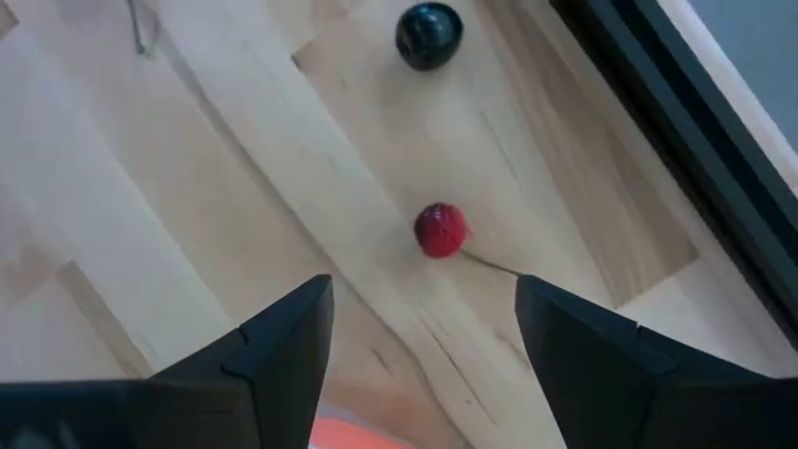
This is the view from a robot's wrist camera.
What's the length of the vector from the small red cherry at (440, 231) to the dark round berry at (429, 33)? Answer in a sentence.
The segment joining the small red cherry at (440, 231) and the dark round berry at (429, 33) has a length of 7.2 centimeters.

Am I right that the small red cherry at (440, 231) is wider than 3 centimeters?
No.

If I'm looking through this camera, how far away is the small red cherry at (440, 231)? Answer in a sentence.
The distance between the lens and the small red cherry at (440, 231) is 15.3 centimeters.

